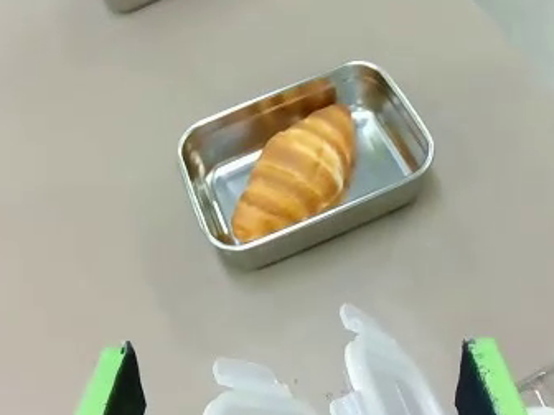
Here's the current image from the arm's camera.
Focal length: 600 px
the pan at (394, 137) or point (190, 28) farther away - point (190, 28)
